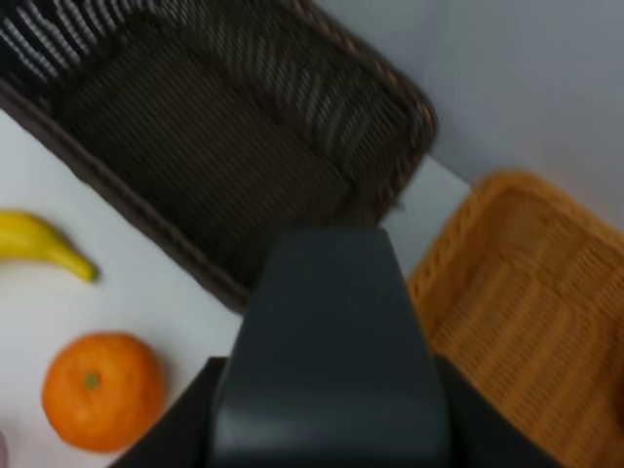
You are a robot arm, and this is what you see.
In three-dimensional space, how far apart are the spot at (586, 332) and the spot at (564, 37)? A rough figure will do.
It's about 0.21 metres.
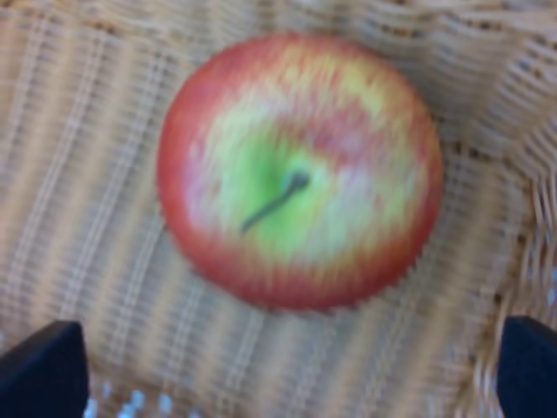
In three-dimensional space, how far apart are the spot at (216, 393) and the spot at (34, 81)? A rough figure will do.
It's about 0.14 metres.
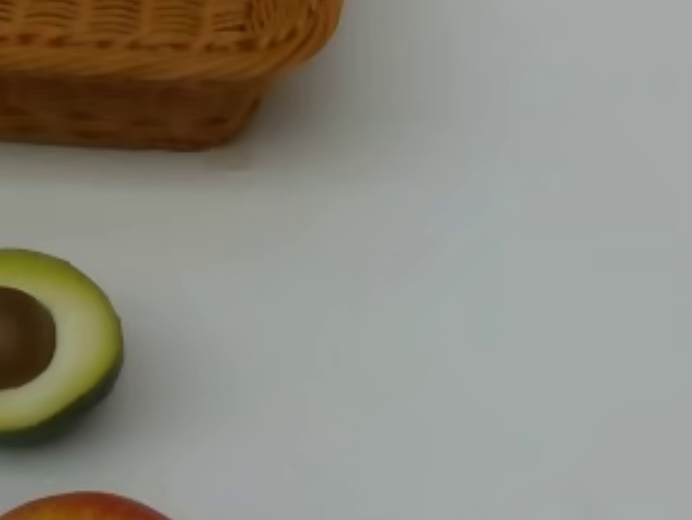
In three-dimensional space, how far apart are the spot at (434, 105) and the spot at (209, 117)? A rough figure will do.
It's about 0.10 metres.
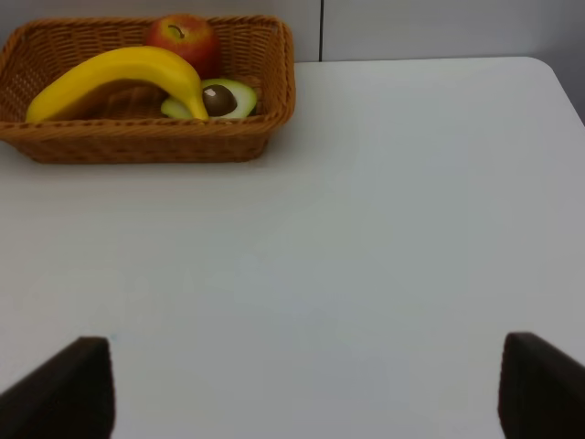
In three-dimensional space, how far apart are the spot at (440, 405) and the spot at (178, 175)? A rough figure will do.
It's about 0.29 metres.
